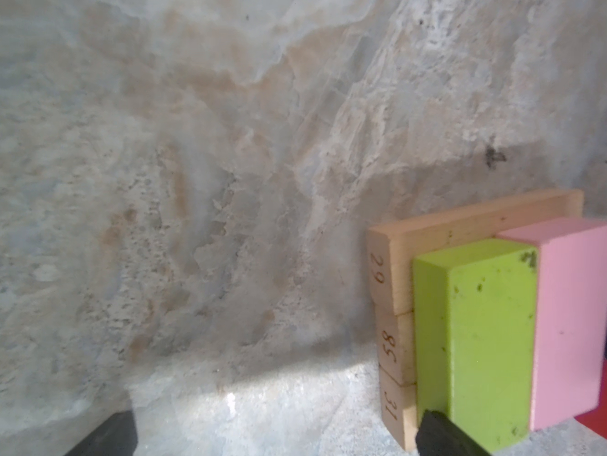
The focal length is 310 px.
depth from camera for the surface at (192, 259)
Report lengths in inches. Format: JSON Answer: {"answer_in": 3.5}
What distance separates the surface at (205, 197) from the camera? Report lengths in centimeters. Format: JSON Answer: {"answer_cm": 8.8}
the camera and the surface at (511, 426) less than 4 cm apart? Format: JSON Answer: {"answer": false}
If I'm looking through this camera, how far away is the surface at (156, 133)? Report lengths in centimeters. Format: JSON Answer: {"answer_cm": 8.2}
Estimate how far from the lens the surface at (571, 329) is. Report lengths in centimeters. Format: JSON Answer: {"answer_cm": 10.2}
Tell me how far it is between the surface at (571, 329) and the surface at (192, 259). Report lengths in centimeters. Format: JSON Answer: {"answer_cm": 12.1}
